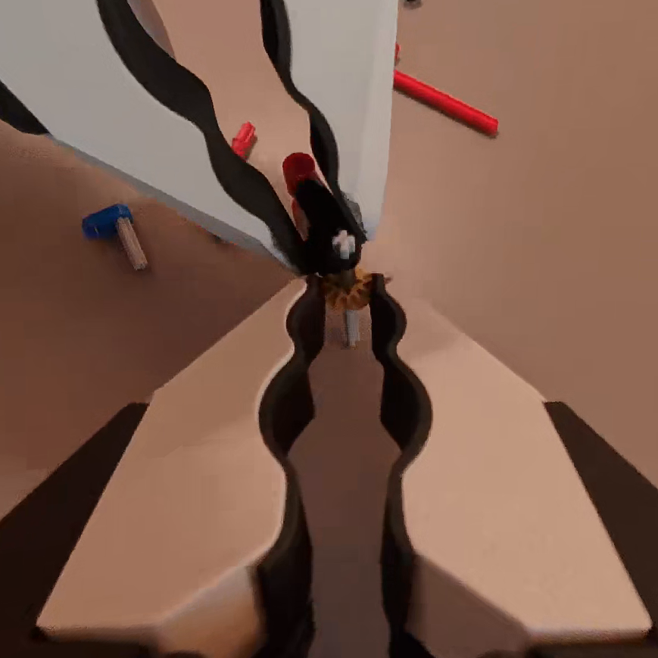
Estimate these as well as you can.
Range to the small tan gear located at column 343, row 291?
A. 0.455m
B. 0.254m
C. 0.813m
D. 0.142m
D.
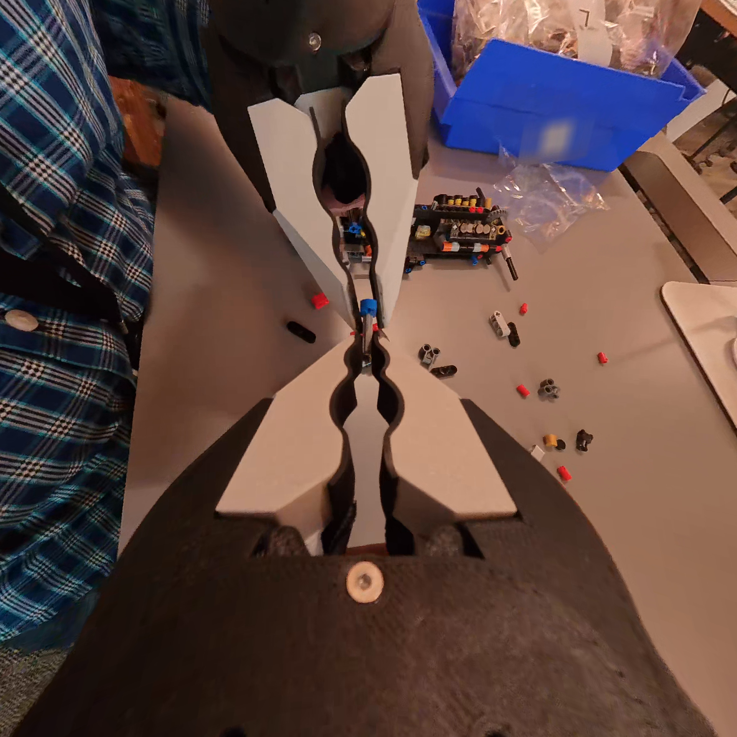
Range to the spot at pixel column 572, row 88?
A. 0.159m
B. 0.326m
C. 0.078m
B.
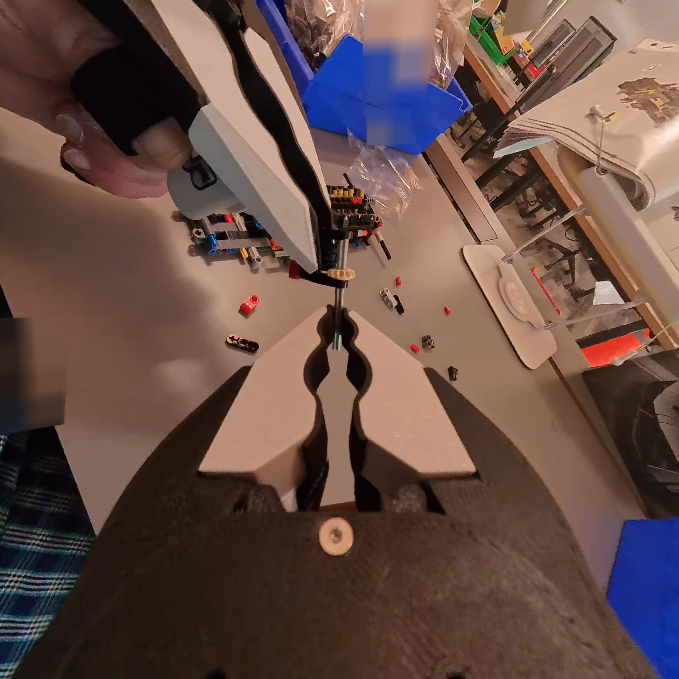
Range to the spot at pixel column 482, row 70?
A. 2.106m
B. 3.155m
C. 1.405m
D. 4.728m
C.
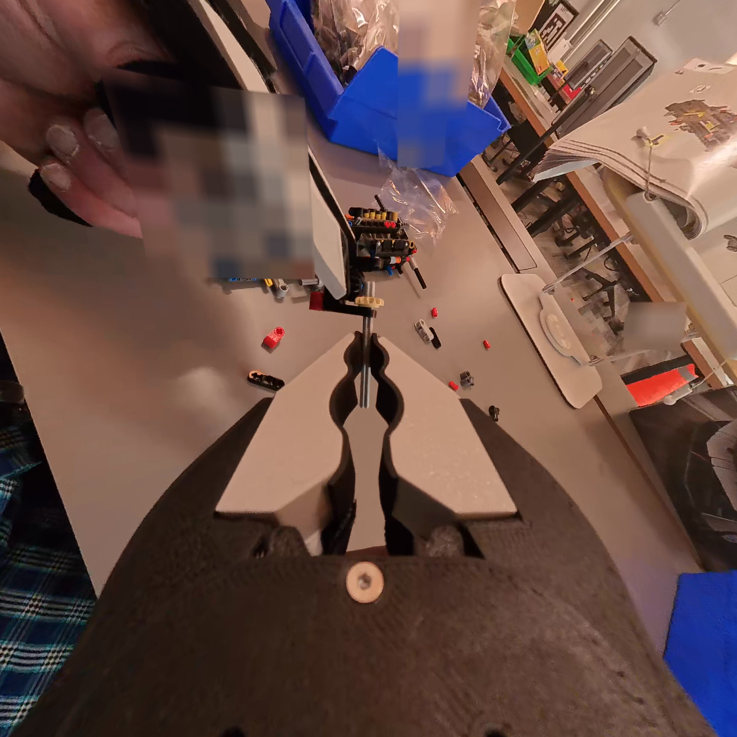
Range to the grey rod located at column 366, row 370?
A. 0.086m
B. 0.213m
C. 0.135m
C.
